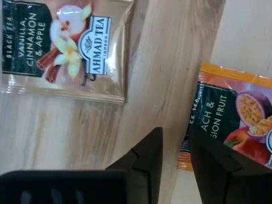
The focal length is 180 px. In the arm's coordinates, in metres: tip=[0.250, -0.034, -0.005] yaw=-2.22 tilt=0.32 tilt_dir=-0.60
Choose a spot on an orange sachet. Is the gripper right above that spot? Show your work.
Orange sachet: at (261, 122)
Spot straight below the gripper: (176, 134)
Offset right in the image ≈ 0.048 m
Offset up in the image ≈ 0.008 m
Image right, in the arm's axes = (cos(yaw), sin(yaw)) = (cos(-2.22), sin(-2.22)) = (-0.605, -0.797)
Image up, in the arm's axes = (-sin(yaw), cos(yaw)) = (0.797, -0.605)
Move = offset right · image right + offset up · image up = 0.048 · (-0.605, -0.797) + 0.008 · (0.797, -0.605) = (-0.023, -0.043) m
New position = tip + move = (0.250, -0.034) + (-0.023, -0.043) = (0.227, -0.077) m
Length of the move = √((-0.023)² + (-0.043)²) = 0.049 m
Lined up (within 0.02 m)? 0.049 ≥ 0.02, so no
